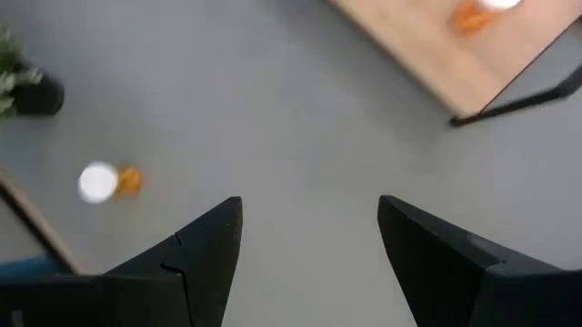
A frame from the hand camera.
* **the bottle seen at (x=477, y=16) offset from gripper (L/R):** Right: 20 centimeters.
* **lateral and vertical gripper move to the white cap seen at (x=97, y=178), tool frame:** Left: 25 centimeters, then down: 9 centimeters.
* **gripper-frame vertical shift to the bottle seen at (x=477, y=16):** Up: 9 centimeters.
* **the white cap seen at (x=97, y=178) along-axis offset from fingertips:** 24 centimeters.
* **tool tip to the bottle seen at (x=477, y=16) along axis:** 26 centimeters.
